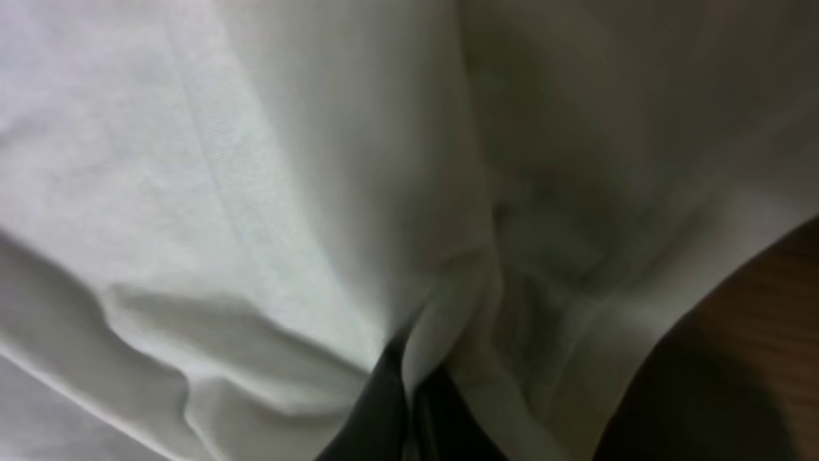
Operator: Give me the fingertip distance to the white fabric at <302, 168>. Give it in centimetres.
Robot: 5.5
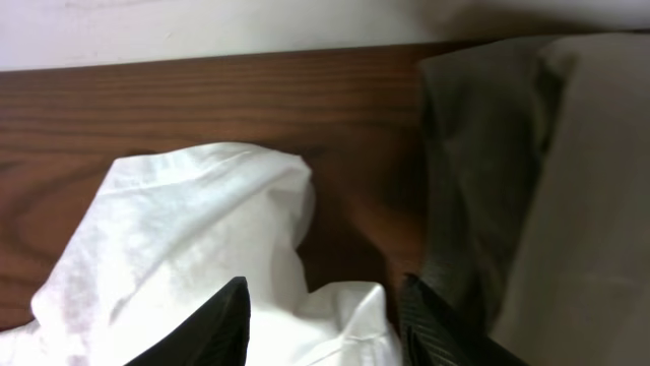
Operator: Give me the fingertip distance to the white fabric at <195, 222>. Give it in centimetres.
Robot: 11.9
